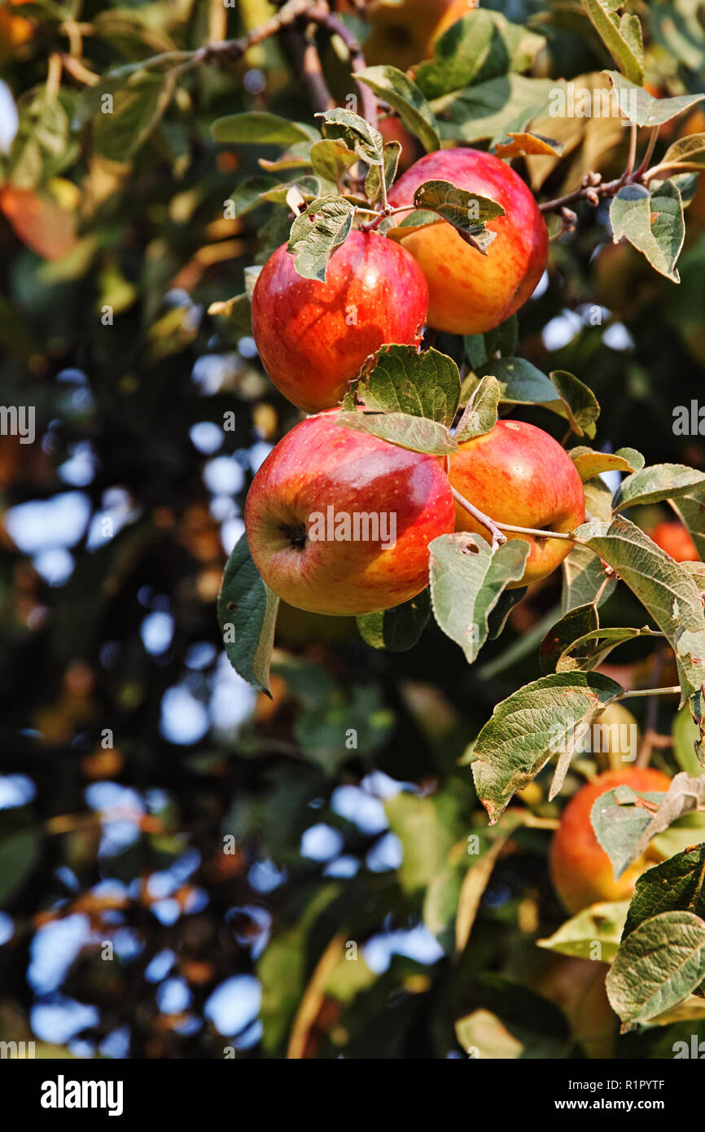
how big is the apple cluster lengthwise
Reply in plain English.
Answer: That's around 17.3 centimetres.
Set the gripper width for the apple cluster: how wide is it? Reply in plain English.
Answer: 11.7 centimetres wide.
Check whether the width of the red apple at (351, 511) is under 20 centimetres.
Answer: yes
what is distance of the leaf with holes at (470, 584) to the camera
Reply in plain English.
Answer: Its depth is about 51.4 centimetres.
The green leaf at (247, 617) and the red apple at (351, 511): which is further from the camera? Reply in plain English.
Answer: The green leaf is further away.
